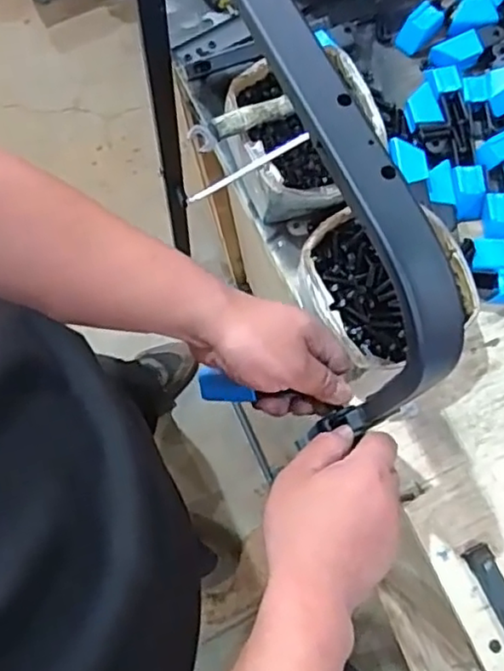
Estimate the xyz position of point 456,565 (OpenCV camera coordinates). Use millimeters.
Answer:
(188, 208, 591)

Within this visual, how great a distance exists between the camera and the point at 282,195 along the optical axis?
0.61 metres

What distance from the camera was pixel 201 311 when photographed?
43.3cm

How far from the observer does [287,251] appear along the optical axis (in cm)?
67.6

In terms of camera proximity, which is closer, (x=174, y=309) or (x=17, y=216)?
(x=17, y=216)

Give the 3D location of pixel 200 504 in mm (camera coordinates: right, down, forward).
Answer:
(-103, 341, 1329)

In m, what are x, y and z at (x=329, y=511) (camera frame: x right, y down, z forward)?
(0.050, 0.112, 0.416)

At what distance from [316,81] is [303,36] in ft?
0.10

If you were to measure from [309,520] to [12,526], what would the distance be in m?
0.20

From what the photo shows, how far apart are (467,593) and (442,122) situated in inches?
18.65

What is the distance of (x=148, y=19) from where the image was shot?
677mm

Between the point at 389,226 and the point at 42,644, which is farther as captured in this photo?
the point at 389,226

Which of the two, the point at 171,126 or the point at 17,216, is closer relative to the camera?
the point at 17,216

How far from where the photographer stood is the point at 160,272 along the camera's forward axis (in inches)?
16.55

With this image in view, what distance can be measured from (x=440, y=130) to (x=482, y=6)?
182mm

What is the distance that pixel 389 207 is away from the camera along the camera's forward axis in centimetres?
34.4

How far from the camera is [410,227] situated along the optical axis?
13.70 inches

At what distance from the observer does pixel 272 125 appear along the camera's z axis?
65.3 cm

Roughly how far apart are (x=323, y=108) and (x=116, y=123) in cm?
139.4

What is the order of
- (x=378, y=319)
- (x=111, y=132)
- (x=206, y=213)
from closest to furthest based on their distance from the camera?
(x=378, y=319) → (x=206, y=213) → (x=111, y=132)

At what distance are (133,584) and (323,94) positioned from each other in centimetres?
27.5

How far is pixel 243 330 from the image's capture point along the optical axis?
1.426ft

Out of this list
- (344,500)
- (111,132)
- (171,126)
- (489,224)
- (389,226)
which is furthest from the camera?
(111,132)
